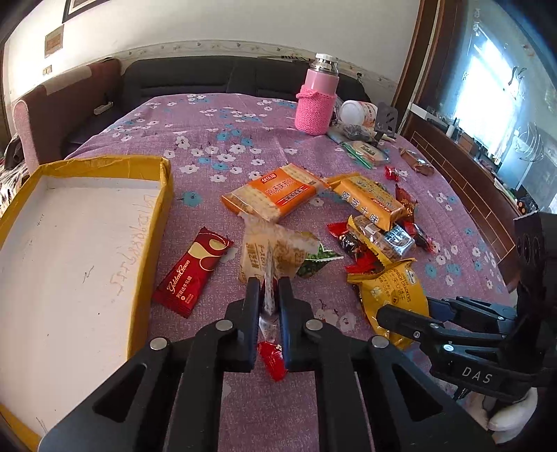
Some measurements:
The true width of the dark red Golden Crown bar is 0.03 m.
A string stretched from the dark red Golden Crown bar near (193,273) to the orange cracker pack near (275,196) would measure 0.12 m.
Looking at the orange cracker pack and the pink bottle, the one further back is the pink bottle.
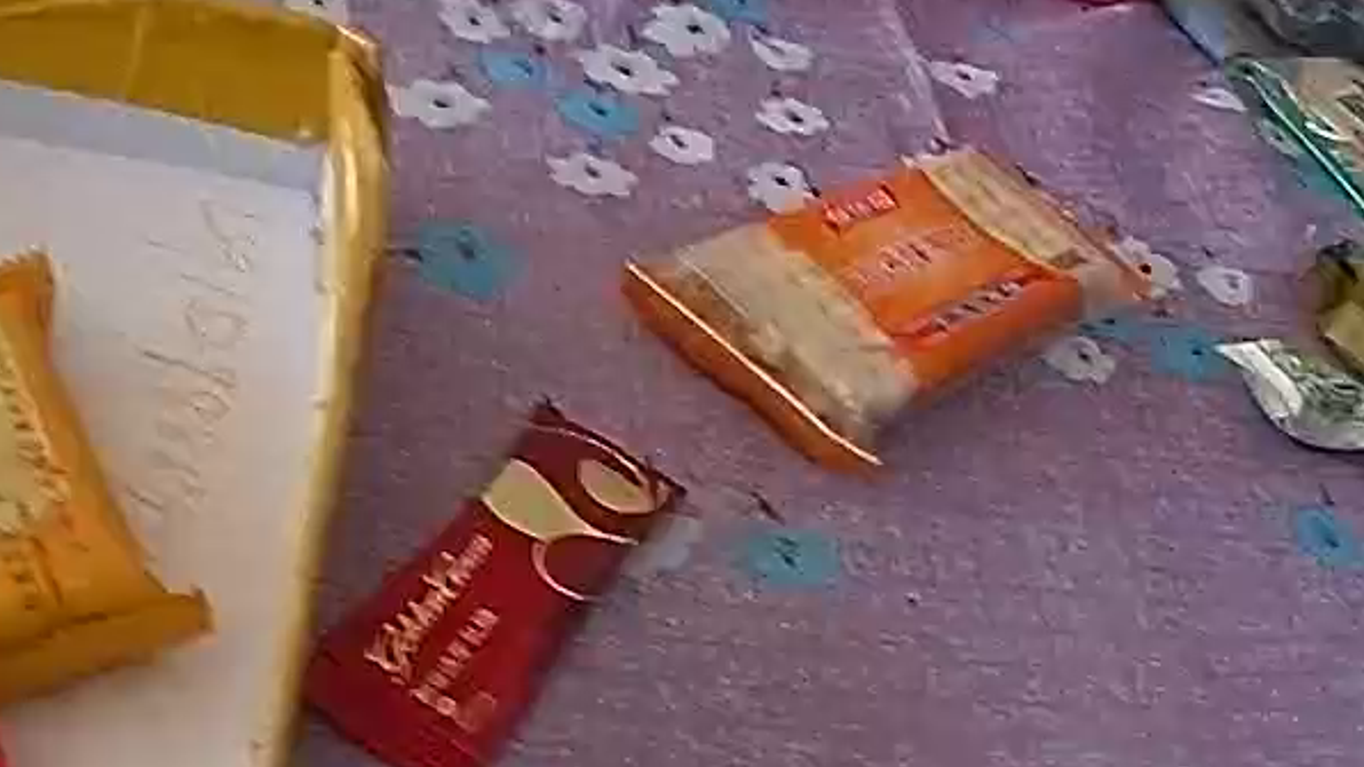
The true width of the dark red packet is 0.03 m.
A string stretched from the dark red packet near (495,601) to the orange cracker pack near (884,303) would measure 0.12 m.
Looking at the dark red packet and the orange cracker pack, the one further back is the orange cracker pack.
